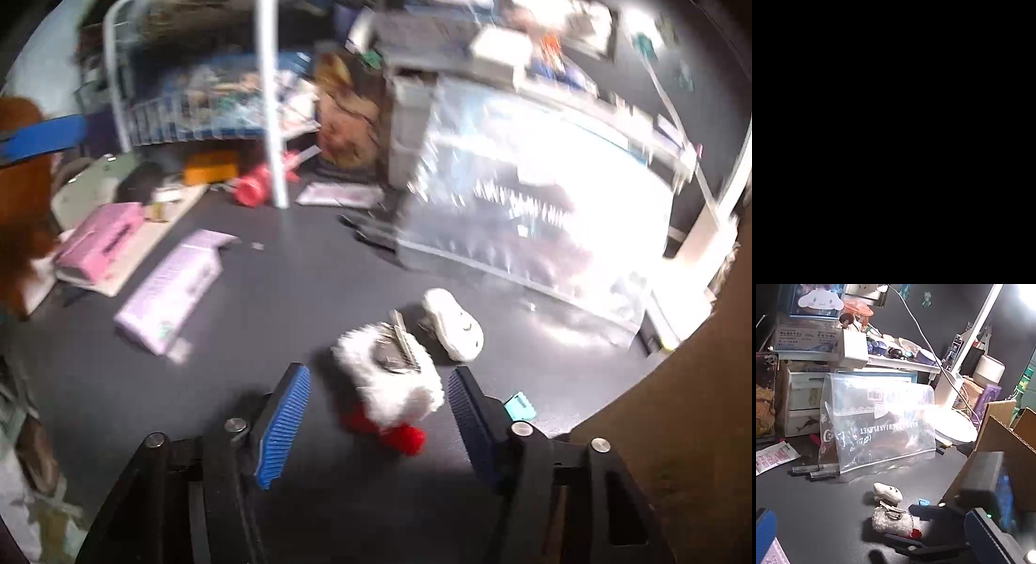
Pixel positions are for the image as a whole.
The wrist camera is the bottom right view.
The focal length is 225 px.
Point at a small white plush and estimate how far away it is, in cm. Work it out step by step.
Location: (887, 492)
Endpoints: (872, 486), (902, 500)
Span in pixels = √((902 - 872)² + (500 - 486)²) = 33 px
True span ≈ 4.8 cm
Depth = focal length × true span / span in pixels = 225 × 4.8 / 33 = 32.7 cm
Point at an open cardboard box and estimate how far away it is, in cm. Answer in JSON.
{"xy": [1030, 460], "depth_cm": 21.1}
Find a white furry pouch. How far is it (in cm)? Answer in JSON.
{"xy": [890, 520], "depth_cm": 27.7}
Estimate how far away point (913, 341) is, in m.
0.591
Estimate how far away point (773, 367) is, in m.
0.296
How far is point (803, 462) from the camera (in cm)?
34.7
